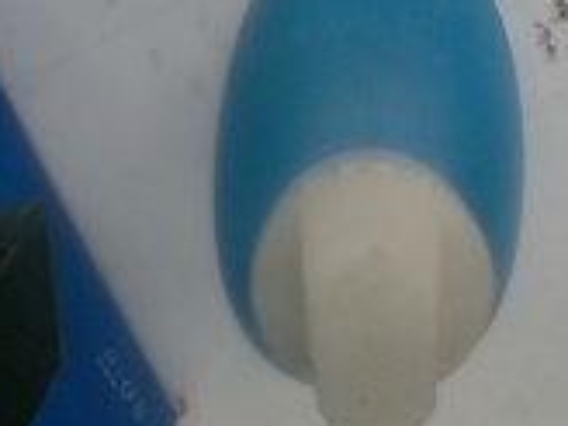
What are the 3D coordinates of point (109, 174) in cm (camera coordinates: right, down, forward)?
(-6.9, -1.5, 29.7)

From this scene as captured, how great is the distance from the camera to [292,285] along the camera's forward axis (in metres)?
0.097

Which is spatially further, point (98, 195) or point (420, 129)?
point (98, 195)

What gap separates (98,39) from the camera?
0.280 meters

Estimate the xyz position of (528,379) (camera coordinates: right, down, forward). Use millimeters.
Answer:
(100, 68, 312)

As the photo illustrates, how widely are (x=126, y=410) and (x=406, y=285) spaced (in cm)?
21.9

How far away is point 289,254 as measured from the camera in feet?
0.321

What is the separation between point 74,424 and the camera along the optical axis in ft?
0.823

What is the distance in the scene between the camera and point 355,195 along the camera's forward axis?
3.86 inches

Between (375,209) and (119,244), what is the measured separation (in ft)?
0.735

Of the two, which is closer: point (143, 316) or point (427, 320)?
point (427, 320)

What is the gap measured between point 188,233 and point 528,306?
13.9 centimetres

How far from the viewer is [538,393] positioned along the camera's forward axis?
1.028 feet

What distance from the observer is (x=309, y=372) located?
10.0 centimetres

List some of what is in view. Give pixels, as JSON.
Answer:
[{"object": "bottle", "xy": [368, 102]}]

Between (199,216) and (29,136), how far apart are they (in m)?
0.073

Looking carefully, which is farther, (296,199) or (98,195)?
(98,195)

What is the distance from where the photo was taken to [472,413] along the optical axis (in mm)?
318
